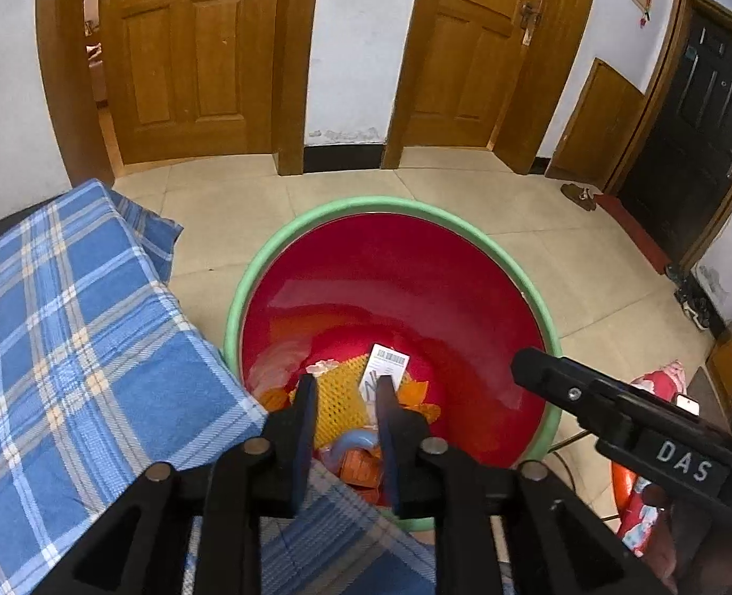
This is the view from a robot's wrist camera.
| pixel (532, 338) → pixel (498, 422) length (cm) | 7.8 |
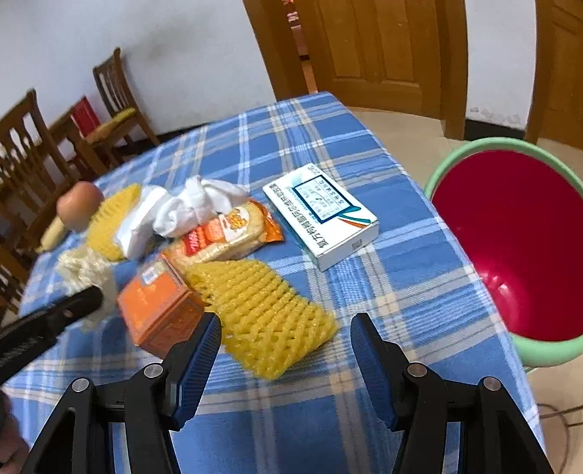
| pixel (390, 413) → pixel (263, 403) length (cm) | 9.0 |
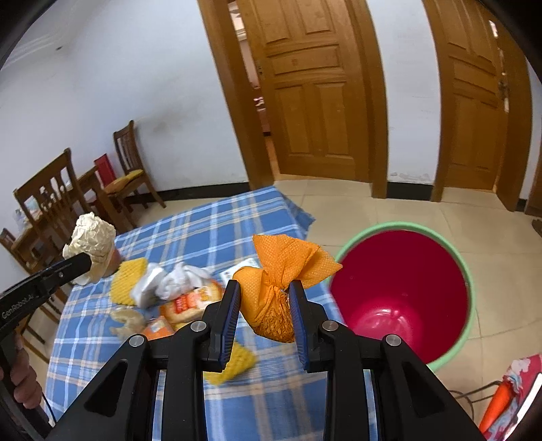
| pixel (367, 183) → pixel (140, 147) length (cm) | 200.0 |
